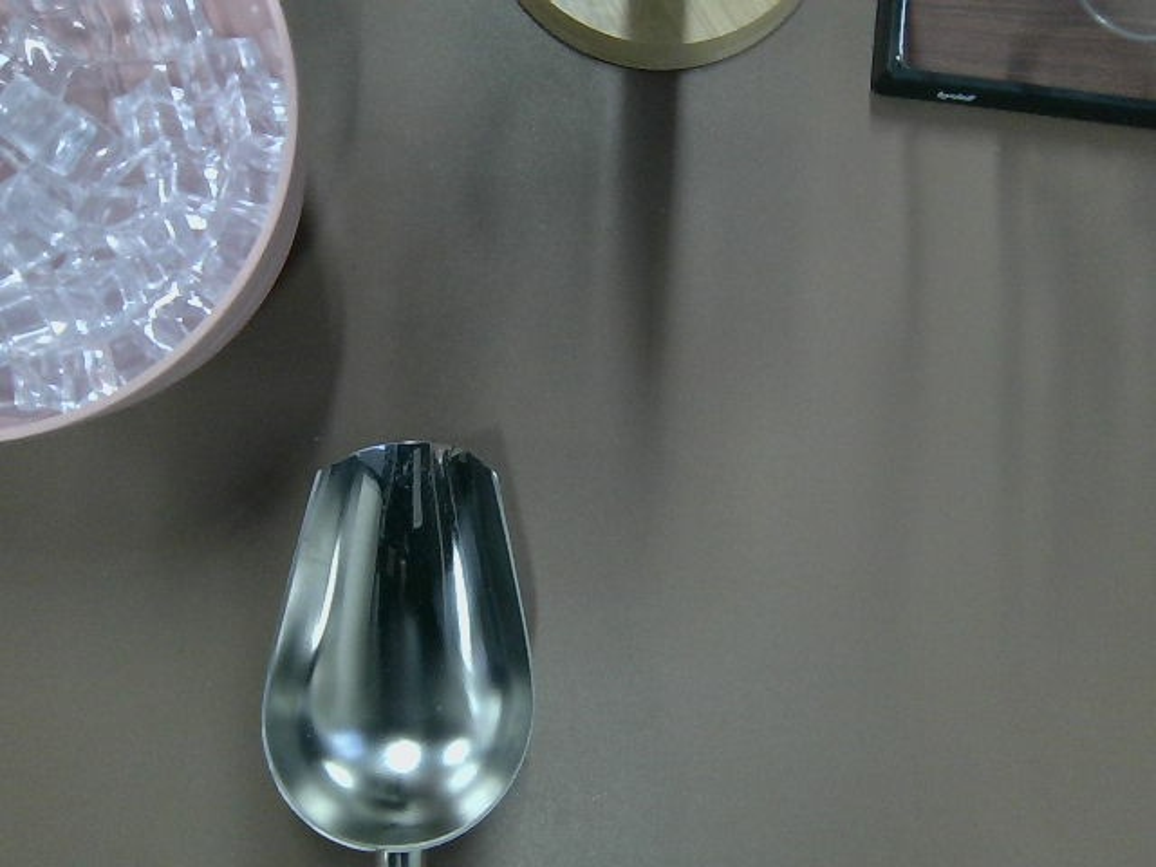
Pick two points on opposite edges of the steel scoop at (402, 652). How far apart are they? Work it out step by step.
Physical size ≈ 9.5 cm
Opposite edges: (280, 628), (530, 677)
Size in pixels = √((530 - 280)² + (677 - 628)²) = 255 px
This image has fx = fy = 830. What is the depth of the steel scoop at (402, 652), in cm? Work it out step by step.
Distance from the camera = focal length · physical size / size in pixels = 830 · 9.5 / 255 = 30.9 cm
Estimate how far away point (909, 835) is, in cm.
34.7
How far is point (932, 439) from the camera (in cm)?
35.4
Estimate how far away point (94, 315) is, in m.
0.278
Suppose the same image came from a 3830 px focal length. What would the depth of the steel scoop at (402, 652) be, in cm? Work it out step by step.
Distance from the camera = focal length · physical size / size in pixels = 3830 · 9.5 / 255 = 142.7 cm
